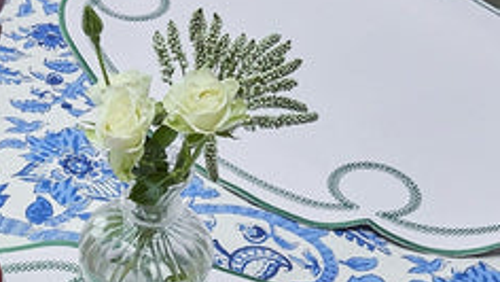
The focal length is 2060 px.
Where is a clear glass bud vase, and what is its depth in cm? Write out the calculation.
Position in the image: (145, 257)
Edges: (83, 274), (210, 240)
Size in the image = √((210 - 83)² + (274 - 240)²) = 131 px
Physical size ≈ 6.8 cm
Depth = focal length · physical size / size in the image = 2060 · 6.8 / 131 = 106.9 cm
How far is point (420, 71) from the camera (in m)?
1.345
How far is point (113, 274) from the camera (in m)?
1.064
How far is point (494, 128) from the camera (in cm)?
129.3
